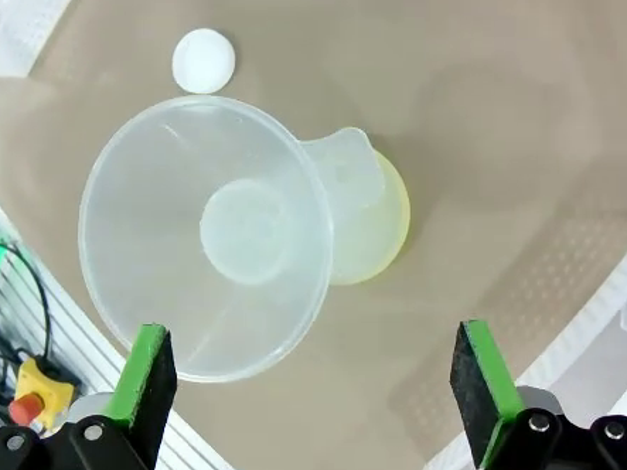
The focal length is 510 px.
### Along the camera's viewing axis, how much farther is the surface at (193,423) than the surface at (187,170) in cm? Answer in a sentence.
The gap is 23.3 cm.

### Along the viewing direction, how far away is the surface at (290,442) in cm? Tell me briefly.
40.9 cm, roughly.

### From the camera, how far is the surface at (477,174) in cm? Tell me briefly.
Roughly 34.6 cm.

